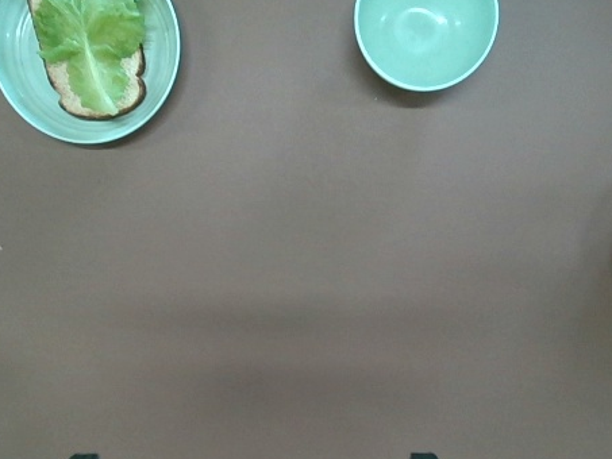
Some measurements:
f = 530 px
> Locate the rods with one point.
No rods in view
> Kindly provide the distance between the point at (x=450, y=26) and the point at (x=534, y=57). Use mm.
96
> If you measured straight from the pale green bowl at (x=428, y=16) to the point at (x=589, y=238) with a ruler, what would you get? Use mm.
289
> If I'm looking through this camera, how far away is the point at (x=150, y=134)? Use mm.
568
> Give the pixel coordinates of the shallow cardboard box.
Not in view
